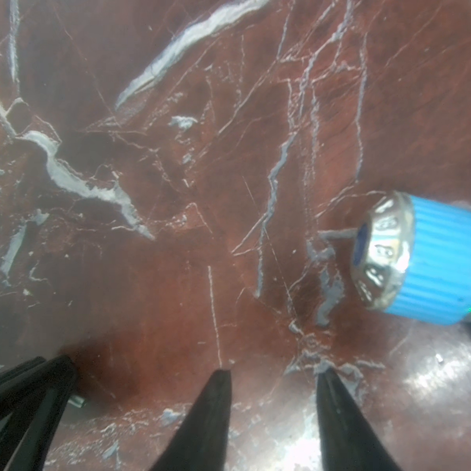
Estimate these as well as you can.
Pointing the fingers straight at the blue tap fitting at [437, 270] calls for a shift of 5 centimetres to the right and 5 centimetres up.
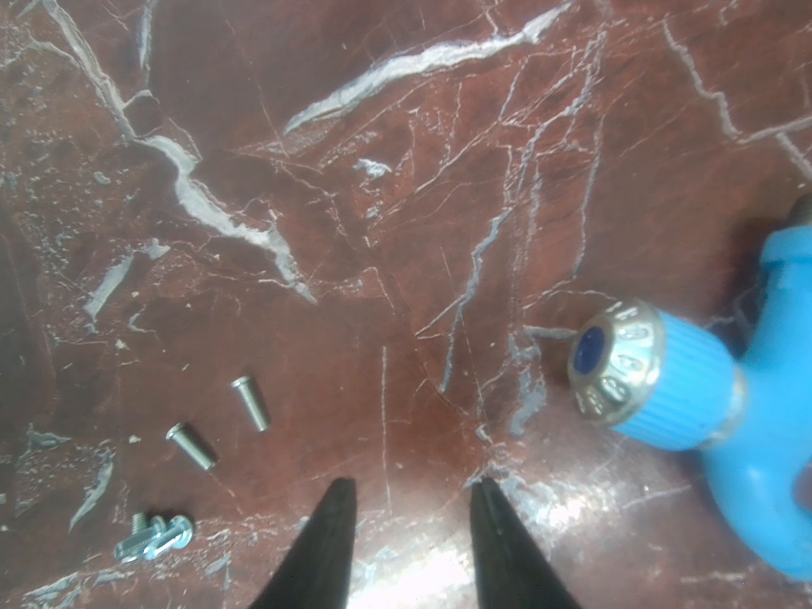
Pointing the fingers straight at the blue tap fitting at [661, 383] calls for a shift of 7 centimetres to the right and 3 centimetres up.
